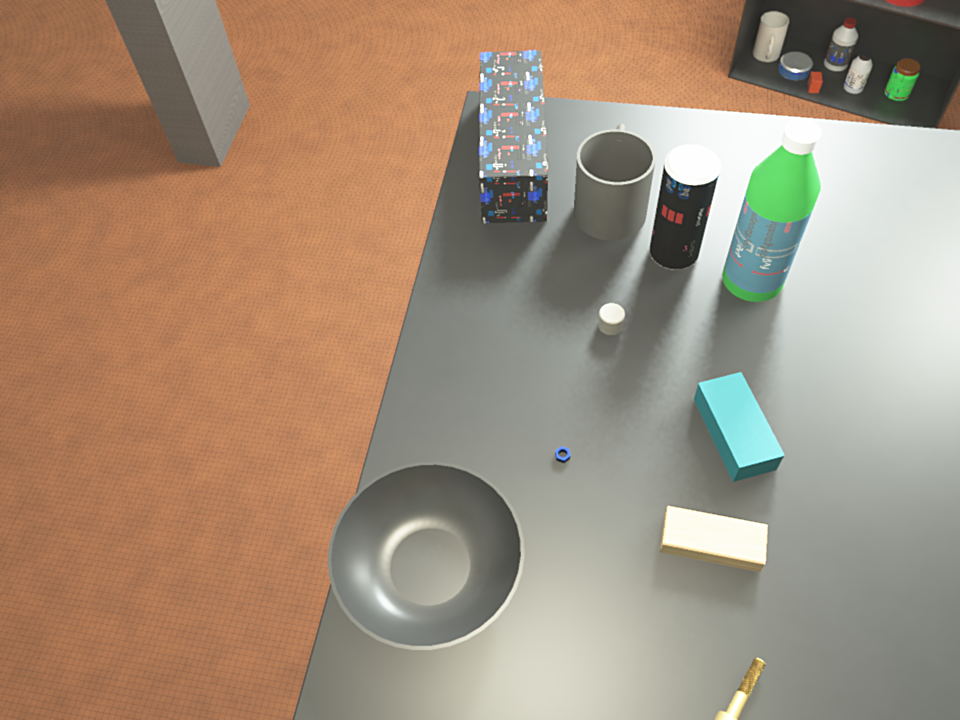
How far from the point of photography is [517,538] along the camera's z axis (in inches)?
28.82

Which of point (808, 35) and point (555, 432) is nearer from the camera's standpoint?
point (555, 432)

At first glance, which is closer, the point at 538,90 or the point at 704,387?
the point at 704,387

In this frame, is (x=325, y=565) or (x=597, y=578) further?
(x=325, y=565)

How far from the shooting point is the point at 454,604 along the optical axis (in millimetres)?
737

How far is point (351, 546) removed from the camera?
750 mm

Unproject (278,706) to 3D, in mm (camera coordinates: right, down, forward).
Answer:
(-356, 612, 1543)

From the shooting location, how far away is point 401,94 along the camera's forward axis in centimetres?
243.4

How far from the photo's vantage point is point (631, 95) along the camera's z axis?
7.835 feet

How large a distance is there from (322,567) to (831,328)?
1.123m

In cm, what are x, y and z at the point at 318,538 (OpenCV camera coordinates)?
(-31.7, 35.0, 171.5)

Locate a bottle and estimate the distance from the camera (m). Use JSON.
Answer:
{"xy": [774, 215], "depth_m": 0.798}

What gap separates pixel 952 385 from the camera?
837mm

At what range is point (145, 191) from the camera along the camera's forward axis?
2.269 m

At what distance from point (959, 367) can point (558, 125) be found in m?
0.518

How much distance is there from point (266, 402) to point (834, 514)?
4.483 feet

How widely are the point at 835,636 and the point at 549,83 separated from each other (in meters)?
1.988

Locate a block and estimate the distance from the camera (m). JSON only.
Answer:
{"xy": [714, 539], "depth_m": 0.741}

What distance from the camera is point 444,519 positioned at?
0.780m
